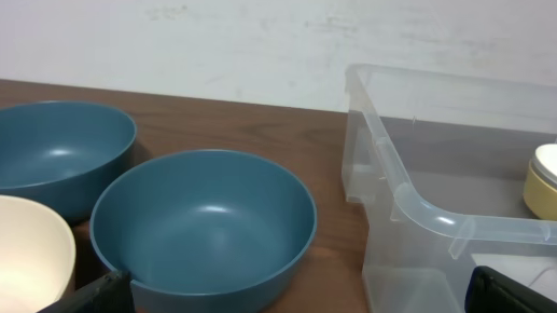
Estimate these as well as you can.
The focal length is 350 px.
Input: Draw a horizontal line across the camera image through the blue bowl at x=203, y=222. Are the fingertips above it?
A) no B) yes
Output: A) no
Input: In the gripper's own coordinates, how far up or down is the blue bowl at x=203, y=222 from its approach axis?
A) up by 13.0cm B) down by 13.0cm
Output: B) down by 13.0cm
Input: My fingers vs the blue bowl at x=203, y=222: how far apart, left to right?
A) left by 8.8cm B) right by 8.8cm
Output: A) left by 8.8cm
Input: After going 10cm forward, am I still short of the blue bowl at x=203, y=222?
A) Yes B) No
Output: A) Yes
